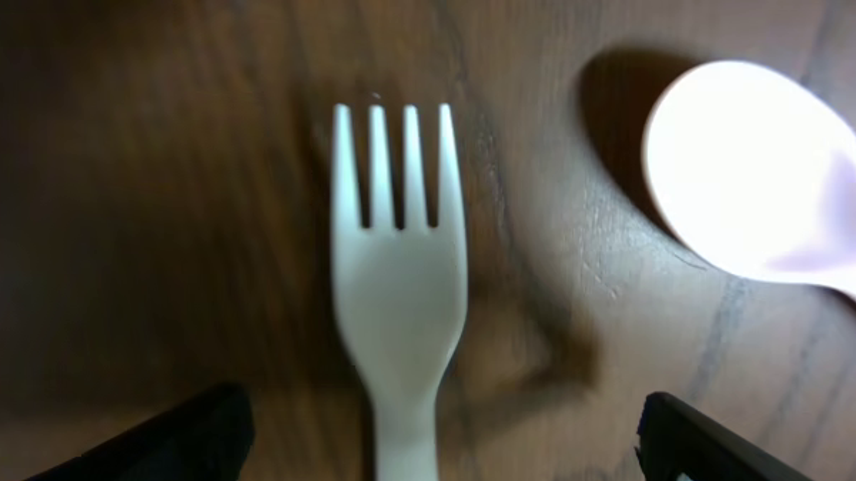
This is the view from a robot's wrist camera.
Q: What translation of the gripper, in its own frame, lands the fingertips on the white handle located at (x=404, y=430), in centimetres? Digits only. Count right and up and forward as positive.
A: [-0.8, -0.7, 0.5]
Q: How far should the end effector advance along its axis to be level with the white plastic fork, in centimetres? Digits only.
A: 0.8
Q: distance left right from fingers to the white plastic fork, in centimetres? Digits only. Count right as positive.
A: -0.8
Q: How far is the white plastic fork displaced vertically from the end effector's aim, in the end effector frame, in centimetres? Digits only. Count up as positive.
A: 3.0
